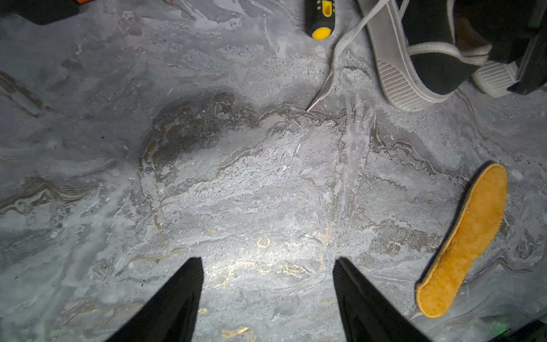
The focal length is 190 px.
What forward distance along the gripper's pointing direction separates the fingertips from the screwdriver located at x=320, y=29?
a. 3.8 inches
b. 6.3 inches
b
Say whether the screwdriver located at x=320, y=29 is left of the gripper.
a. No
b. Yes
a
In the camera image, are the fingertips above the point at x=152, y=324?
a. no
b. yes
b
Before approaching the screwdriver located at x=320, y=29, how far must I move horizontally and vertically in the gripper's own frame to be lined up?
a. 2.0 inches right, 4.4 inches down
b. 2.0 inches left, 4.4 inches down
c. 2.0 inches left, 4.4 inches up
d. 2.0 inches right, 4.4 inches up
d
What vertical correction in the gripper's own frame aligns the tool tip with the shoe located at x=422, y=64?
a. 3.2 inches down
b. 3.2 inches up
b
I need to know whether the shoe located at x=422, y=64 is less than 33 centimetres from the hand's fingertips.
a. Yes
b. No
a
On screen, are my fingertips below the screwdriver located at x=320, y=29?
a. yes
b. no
a
